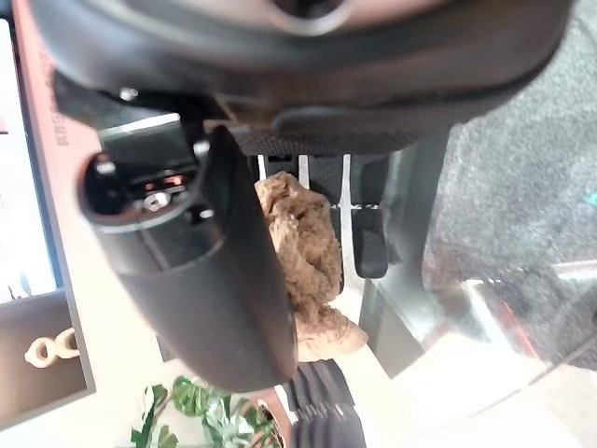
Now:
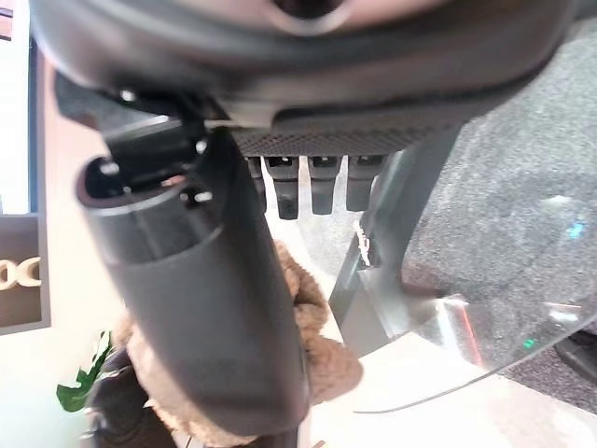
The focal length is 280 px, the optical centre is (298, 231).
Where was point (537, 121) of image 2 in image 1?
[521, 105]
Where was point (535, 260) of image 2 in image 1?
[554, 240]
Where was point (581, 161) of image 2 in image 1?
[575, 136]
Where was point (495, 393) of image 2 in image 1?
[547, 380]
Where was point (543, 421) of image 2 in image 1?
out of view
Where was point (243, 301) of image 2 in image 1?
on the gripper
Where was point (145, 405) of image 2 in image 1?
out of view
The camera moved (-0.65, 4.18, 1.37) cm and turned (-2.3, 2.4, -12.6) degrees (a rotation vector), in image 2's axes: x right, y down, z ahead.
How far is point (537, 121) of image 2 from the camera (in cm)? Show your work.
Match in image 1: (521, 105)
Lens distortion: small
Without the rotation = (521, 105) rotated by (2.3, -2.4, 12.6) degrees = (528, 146)
Parallax in y = 146 - 121 = 25 px
Pixels from centre = 146 - 231 = -85 px
Depth = (focal length * move down - pixels from centre * move ahead) / parallax = (280 * 4.18 - (-85) * 1.37) / 25 = (1170.4 - (-116.45)) / 25 = 1286.85 / 25 = 51.5 cm
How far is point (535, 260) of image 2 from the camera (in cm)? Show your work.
Match in image 1: (554, 240)
Lens distortion: small
Without the rotation = (554, 240) rotated by (2.3, -2.4, 12.6) degrees = (526, 281)
Parallax in y = 281 - 260 = 21 px
Pixels from centre = 281 - 231 = 50 px
Depth = (focal length * move down - pixels from centre * move ahead) / parallax = (280 * 4.18 - 50 * 1.37) / 21 = (1170.4 - 68.5) / 21 = 1101.9 / 21 = 52.5 cm
